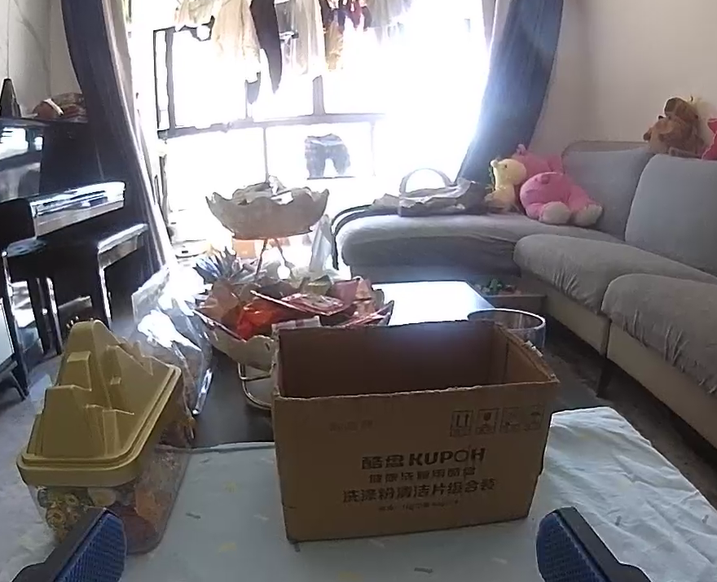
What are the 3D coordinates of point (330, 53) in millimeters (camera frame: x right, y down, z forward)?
(-179, -1734, 3344)

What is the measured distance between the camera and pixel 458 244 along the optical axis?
207.6cm

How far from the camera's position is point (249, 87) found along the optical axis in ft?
11.969

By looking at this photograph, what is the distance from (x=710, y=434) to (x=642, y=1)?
2.325 meters

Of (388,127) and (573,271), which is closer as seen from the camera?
(573,271)

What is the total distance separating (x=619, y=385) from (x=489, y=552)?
137.3 cm

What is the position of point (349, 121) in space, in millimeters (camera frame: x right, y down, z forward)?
(-67, -1481, 4198)

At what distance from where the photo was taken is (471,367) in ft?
1.723

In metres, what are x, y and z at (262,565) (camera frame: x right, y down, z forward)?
(-0.080, 0.229, 0.371)

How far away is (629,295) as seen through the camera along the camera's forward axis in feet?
4.151

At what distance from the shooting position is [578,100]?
283.2 cm

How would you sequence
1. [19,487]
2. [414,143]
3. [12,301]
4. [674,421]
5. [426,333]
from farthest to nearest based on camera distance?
1. [414,143]
2. [12,301]
3. [674,421]
4. [19,487]
5. [426,333]

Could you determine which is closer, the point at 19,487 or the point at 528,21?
the point at 19,487

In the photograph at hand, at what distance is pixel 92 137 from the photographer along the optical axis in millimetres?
2480

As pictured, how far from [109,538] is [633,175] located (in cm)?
253.8

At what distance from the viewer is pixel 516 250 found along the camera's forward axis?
202.2cm

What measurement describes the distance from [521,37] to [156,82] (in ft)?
9.877

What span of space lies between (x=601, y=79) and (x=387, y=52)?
1.541 meters

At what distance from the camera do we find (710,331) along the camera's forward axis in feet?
3.087

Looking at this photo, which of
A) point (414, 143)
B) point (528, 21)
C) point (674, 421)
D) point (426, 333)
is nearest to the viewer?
point (426, 333)

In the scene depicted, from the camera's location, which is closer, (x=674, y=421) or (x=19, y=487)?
(x=19, y=487)

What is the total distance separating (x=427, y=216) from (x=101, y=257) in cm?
145.9

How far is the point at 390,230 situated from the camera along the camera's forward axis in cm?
209.3
